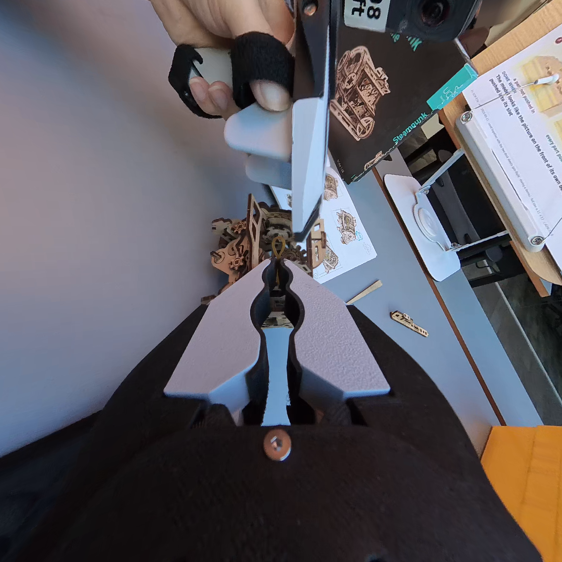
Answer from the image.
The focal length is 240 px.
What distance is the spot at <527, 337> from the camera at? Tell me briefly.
I'd estimate 3128 mm.

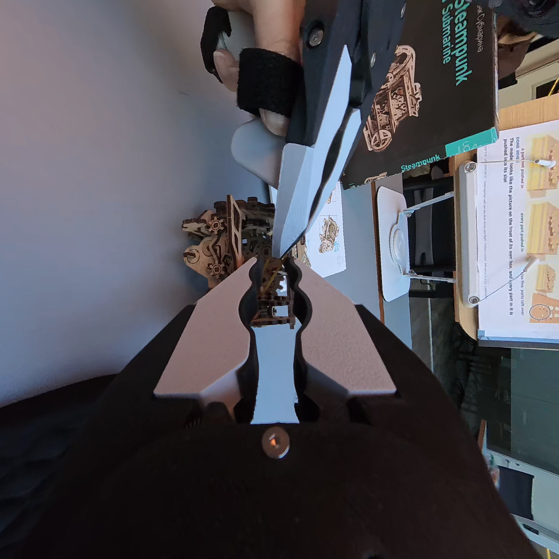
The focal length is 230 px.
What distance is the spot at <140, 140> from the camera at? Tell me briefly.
I'd estimate 162 mm.

